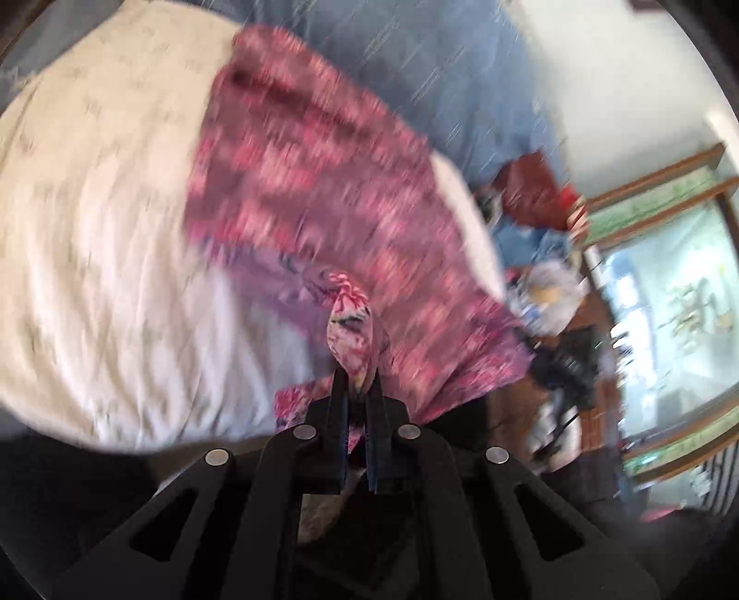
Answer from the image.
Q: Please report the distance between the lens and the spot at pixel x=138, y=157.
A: Around 130 millimeters.
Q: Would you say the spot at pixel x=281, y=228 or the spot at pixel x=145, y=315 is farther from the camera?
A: The spot at pixel x=281, y=228 sits farther back.
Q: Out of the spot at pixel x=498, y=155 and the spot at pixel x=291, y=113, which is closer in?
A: The spot at pixel x=291, y=113, I think.
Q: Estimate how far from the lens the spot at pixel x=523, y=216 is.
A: Roughly 756 millimeters.
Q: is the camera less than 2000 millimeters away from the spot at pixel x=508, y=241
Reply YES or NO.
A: YES.
